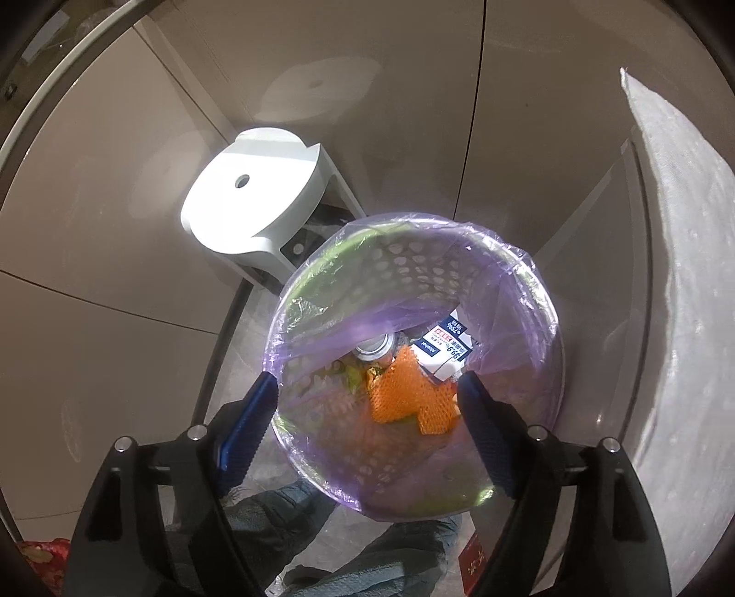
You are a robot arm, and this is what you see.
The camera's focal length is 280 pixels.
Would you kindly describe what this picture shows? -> The picture looks down past two dark gripper jaws into a round bin lined with a translucent purple bag and holding some rubbish, with a white stool beside it, beige panels behind and a person's legs below.
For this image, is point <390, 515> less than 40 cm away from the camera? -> yes
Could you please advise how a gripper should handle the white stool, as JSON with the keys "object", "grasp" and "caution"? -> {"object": "white stool", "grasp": "Grip the edge of the seat or one of the legs firmly.", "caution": "Lift it slowly and keep it clear of the nearby panels."}
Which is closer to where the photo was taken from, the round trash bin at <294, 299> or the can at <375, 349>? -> the round trash bin
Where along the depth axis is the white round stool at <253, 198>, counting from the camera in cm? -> around 43.6 cm
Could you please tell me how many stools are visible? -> There is one stool in view.
